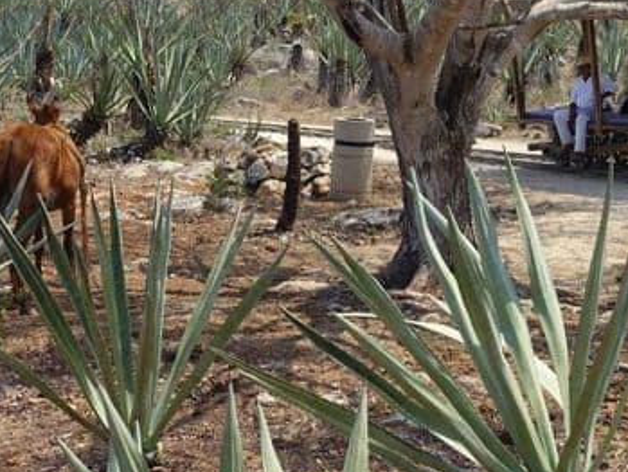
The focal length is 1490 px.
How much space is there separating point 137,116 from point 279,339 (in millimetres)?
8183

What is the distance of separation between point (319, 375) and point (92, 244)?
10.5 ft

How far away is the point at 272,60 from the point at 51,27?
9159mm

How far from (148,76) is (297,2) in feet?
28.7

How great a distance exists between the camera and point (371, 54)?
8.90 metres

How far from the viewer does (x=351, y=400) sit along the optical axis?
272 inches

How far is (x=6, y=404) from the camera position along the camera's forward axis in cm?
666

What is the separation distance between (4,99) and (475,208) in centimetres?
1433

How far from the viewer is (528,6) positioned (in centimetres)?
922

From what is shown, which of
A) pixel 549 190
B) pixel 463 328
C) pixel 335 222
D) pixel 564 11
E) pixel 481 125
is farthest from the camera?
pixel 481 125

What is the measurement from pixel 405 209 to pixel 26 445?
3.66 meters

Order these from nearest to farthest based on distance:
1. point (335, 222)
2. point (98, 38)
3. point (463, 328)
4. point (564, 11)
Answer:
1. point (463, 328)
2. point (564, 11)
3. point (335, 222)
4. point (98, 38)

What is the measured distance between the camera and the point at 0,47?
1871cm

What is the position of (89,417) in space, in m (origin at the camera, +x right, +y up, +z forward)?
(-0.91, -0.73, 6.05)

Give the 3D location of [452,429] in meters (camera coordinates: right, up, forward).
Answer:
(0.30, -0.42, 3.26)

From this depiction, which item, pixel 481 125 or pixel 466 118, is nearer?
pixel 466 118

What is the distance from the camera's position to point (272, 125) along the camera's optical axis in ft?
66.3

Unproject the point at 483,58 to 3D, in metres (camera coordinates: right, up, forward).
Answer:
(1.02, 1.07, 9.02)

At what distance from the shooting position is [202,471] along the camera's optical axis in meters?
5.78

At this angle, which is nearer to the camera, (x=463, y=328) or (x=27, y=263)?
(x=463, y=328)

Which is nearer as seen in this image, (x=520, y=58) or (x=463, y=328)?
(x=463, y=328)

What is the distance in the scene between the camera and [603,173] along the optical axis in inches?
617

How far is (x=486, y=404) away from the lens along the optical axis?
6393 mm
